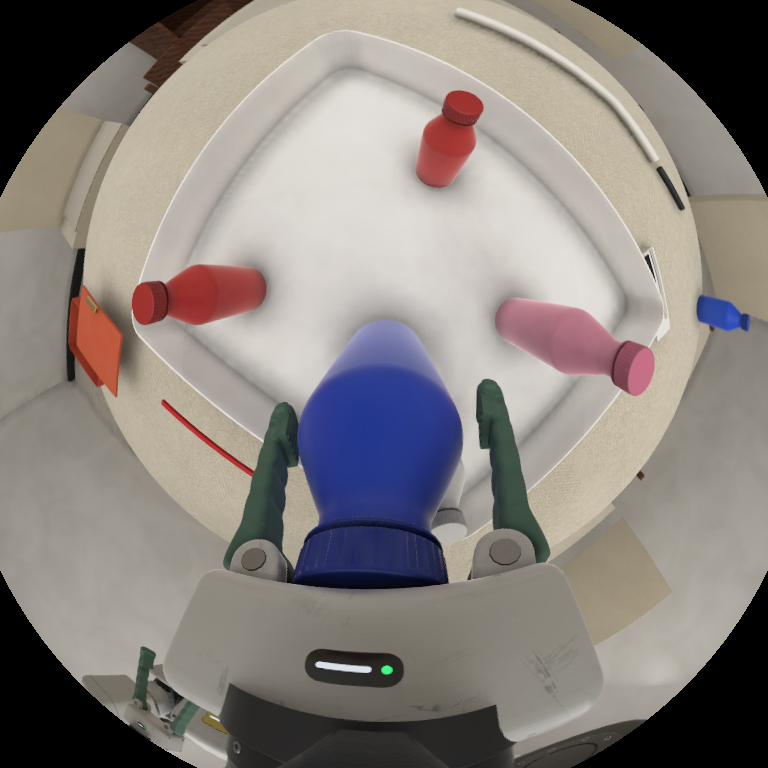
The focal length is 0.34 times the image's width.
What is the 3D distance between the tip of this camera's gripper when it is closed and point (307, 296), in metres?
0.187

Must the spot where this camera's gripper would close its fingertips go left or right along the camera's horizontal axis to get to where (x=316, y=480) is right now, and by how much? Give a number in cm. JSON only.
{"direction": "left", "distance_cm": 2.7}

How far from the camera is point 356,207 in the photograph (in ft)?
0.801

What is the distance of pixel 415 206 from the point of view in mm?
242

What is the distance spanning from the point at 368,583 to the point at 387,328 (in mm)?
200

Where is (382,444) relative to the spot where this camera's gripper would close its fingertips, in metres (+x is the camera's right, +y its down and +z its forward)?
(-0.001, 0.003, -0.085)

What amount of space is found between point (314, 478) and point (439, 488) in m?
0.050

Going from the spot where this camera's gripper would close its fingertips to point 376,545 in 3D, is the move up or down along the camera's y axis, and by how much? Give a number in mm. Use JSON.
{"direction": "down", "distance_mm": 21}

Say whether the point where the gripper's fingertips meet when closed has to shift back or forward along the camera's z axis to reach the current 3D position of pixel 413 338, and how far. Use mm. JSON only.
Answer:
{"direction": "forward", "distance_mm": 45}

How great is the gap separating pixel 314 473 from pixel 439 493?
5.0 centimetres

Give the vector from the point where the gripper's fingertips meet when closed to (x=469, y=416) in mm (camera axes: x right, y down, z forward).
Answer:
(116, 25, 160)

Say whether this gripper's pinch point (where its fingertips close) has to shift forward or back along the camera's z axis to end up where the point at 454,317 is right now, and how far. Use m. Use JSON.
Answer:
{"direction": "forward", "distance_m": 0.113}

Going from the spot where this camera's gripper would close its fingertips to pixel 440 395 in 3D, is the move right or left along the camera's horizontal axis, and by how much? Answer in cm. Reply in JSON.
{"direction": "right", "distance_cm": 2.6}

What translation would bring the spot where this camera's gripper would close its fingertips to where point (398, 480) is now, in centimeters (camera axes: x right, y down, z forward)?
(0.4, 1.4, -9.3)

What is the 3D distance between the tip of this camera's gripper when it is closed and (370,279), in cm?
17.1

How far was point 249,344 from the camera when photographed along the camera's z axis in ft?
1.002

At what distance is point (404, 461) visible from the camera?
88 mm

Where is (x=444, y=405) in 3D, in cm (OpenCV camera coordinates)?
(2.8, 1.0, 11.6)

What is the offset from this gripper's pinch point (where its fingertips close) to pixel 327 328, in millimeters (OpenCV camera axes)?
(-68, -85, 122)

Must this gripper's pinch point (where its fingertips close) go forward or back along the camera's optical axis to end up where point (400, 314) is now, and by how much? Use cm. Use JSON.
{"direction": "forward", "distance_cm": 11.4}
